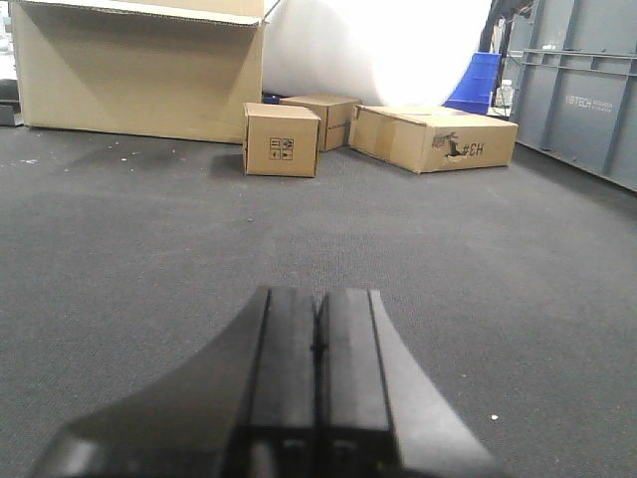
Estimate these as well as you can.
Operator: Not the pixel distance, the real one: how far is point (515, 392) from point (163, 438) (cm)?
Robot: Approximately 32.5 centimeters.
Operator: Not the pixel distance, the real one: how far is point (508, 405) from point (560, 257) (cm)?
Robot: Approximately 30.6 centimeters.
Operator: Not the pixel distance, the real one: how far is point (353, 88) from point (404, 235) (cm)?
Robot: Approximately 56.8 centimeters.
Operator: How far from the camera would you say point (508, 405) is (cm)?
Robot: Approximately 31.9 centimeters.
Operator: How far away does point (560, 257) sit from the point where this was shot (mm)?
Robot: Approximately 567 millimeters.
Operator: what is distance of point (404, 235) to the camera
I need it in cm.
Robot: Approximately 58.8 centimeters.
